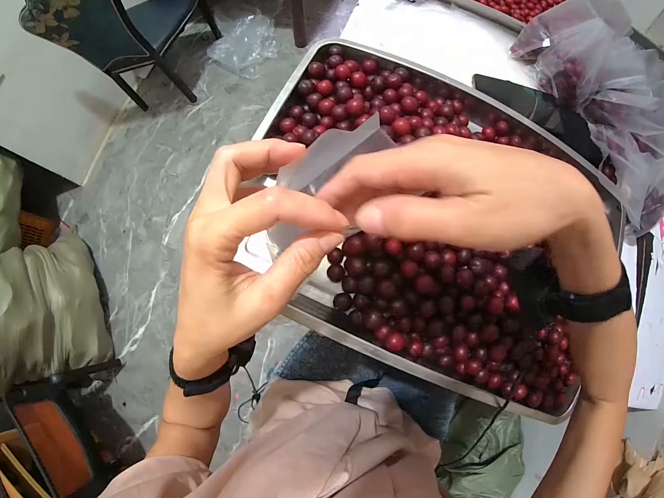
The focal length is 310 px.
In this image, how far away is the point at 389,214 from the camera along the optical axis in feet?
0.480

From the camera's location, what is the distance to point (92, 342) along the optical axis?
1.058m

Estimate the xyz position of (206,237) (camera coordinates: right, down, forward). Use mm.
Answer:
(-61, -5, 143)

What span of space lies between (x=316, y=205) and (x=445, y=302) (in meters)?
0.251

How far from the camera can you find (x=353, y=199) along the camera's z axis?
171mm

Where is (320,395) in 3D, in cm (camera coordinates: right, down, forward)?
(-1.5, 24.4, 47.7)

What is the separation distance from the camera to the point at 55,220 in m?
1.245

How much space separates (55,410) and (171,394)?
1036mm

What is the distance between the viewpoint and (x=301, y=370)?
53.4 centimetres

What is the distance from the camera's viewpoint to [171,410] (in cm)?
26.4

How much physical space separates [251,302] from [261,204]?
5.3 centimetres

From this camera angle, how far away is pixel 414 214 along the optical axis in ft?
0.457

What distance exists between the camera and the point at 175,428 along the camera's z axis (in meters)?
0.261

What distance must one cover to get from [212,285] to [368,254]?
0.757 feet

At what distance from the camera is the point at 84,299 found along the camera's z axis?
3.409 feet

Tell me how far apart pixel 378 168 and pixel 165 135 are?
1.574 m

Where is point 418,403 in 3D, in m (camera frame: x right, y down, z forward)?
(0.164, 0.281, 0.503)
